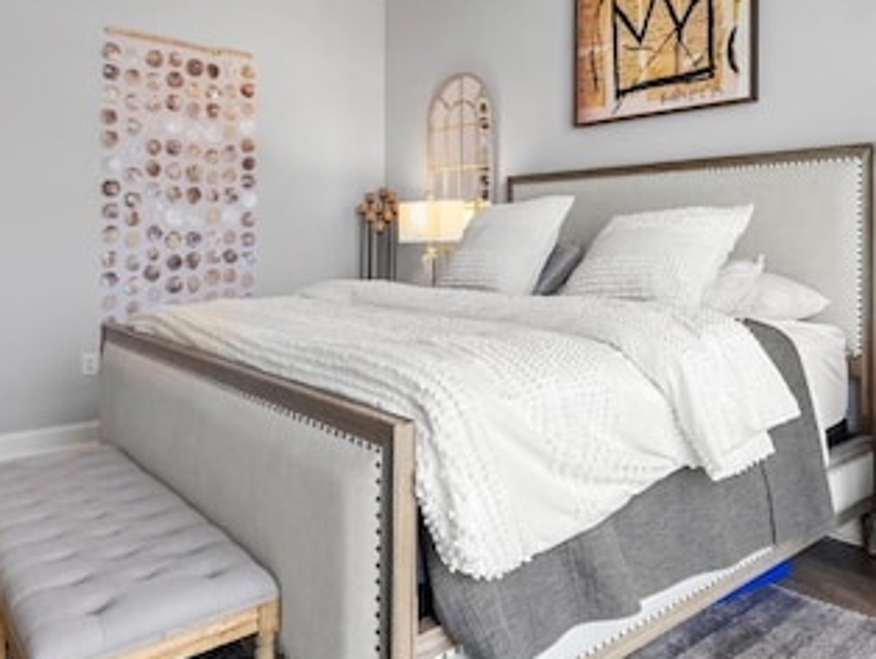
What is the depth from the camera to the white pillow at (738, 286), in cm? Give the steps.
Edges: (751, 258), (724, 314)
Physical size parallel to the image plane ≈ 22.0 cm
Apparent size = √((751 - 724)² + (314 - 258)²) = 62 px
Focal length ≈ 770 px
Distance from the camera = focal length · physical size / apparent size = 770 · 22.0 / 62 = 273.2 cm
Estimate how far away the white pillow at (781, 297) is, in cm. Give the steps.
Edges: (754, 288), (825, 312)
Physical size parallel to the image plane ≈ 26.5 cm
Apparent size = √((825 - 754)² + (312 - 288)²) = 75 px
Distance from the camera = focal length · physical size / apparent size = 770 · 26.5 / 75 = 272.1 cm
